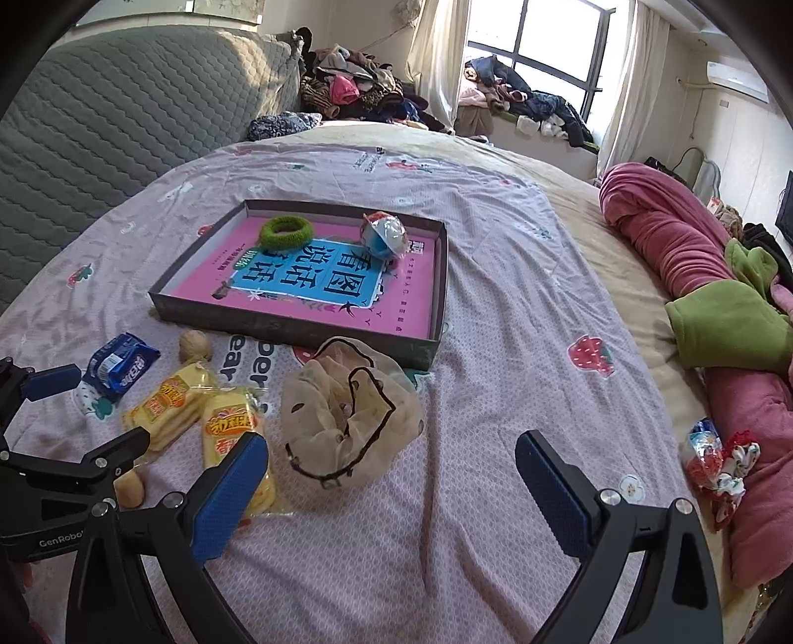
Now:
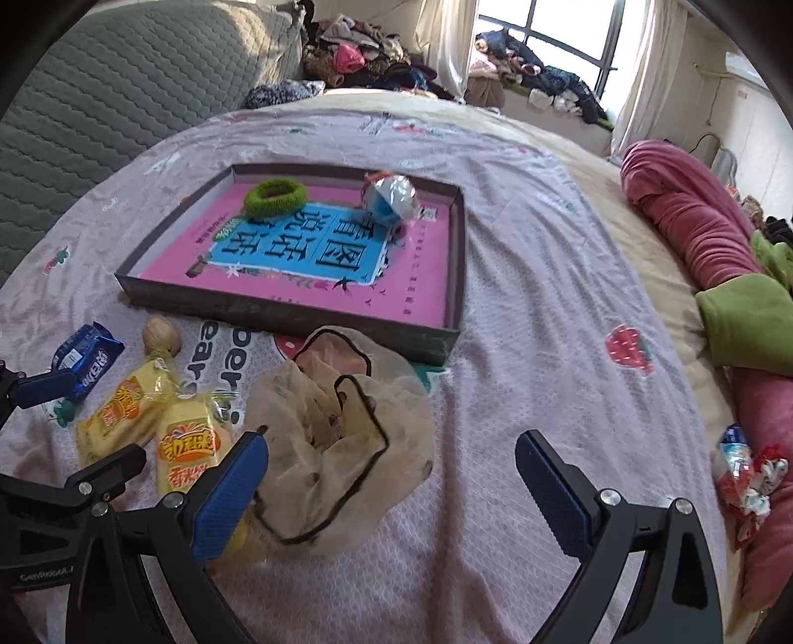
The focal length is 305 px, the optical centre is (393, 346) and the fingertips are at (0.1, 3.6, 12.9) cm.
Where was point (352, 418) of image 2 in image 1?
[363, 399]
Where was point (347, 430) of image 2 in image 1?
[359, 407]
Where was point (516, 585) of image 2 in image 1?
[491, 538]
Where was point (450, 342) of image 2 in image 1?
[433, 350]
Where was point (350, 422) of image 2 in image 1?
[361, 402]
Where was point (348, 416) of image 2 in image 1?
[359, 398]
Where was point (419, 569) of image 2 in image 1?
[411, 520]
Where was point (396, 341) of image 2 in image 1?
[390, 351]
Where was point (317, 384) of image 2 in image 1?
[334, 378]
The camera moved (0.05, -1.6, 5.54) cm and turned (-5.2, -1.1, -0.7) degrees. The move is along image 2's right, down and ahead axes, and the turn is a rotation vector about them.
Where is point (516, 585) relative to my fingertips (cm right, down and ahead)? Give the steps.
In image 1: (491, 538)
Lens distortion: too large to triangulate
Depth ≈ 11.0 cm
Right of the camera ≈ 6.2 cm
Down from the camera ≈ 12.2 cm
Offset = (right, down, depth) - fingertips = (6.2, 12.2, 11.0) - (0.1, 3.6, 12.9) = (6.1, 8.6, -1.9) cm
Between the fingers? no
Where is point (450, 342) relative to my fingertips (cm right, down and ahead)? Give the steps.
In image 1: (433, 350)
Lens distortion: small
Without the rotation = (433, 350) rotated by (5.2, 1.1, 0.7) degrees = (439, 323)
Shift in y = 323 - 342 = -19 px
Pixels from centre = 323 - 346 = -23 px
Depth = (focal length × move down - pixels from centre × move ahead) / shift = (305 × (-1.6) - (-23) × 5.54) / (-19) = (-488 - (-127.42)) / (-19) = -360.58 / (-19) = 19.0 cm
Right of the camera = (x - centre x) × depth / focal length = (450 - 393) × 19.0 / 305 = 3.6 cm
Down from the camera = (y - centre y) × depth / focal length = (342 - 346) × 19.0 / 305 = -0.2 cm
Offset = (right, down, depth) - fingertips = (3.6, -0.2, 19.0) - (0.1, 3.6, 12.9) = (3.5, -3.8, 6.1) cm
Between the fingers? no
